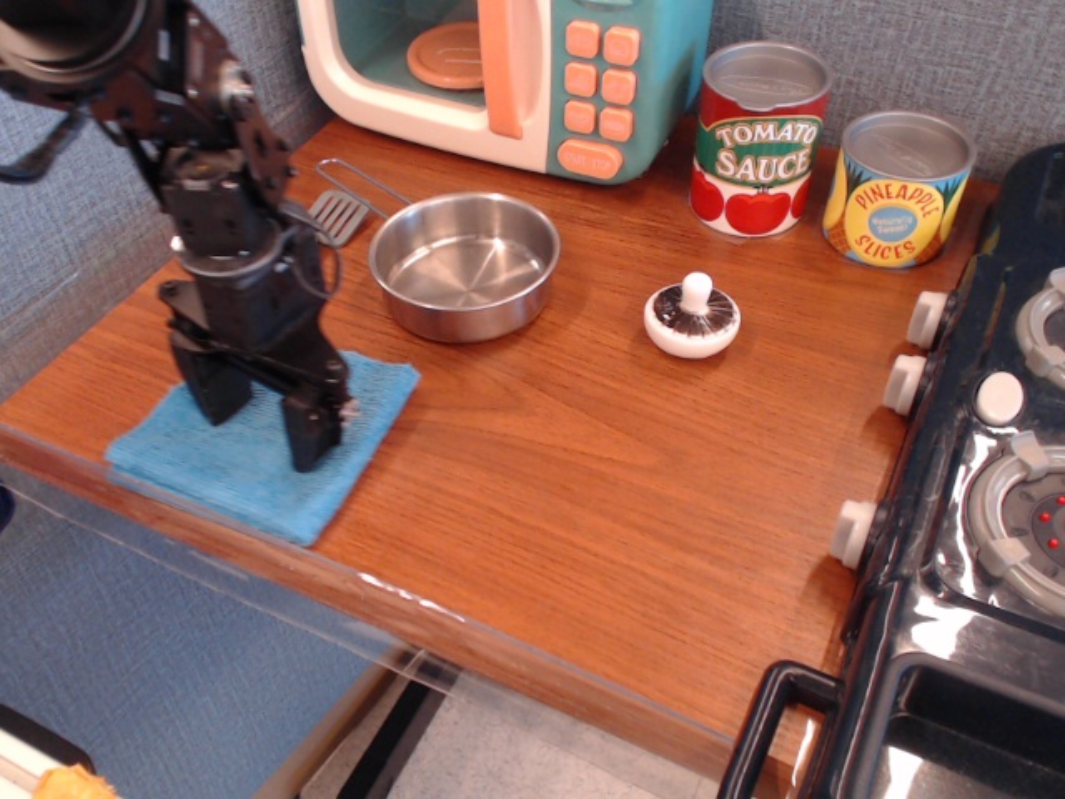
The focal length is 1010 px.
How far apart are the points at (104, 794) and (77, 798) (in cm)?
0.7
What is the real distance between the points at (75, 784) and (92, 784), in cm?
0.4
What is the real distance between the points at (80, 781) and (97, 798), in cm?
0.7
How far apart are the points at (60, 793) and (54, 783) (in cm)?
0.4
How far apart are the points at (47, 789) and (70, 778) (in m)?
0.006
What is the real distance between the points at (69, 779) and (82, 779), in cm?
0.3
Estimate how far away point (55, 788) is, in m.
0.256
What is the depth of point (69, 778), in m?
0.258
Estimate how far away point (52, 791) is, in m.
0.255
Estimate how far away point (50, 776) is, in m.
0.258
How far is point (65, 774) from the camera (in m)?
0.258
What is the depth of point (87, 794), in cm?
25.5
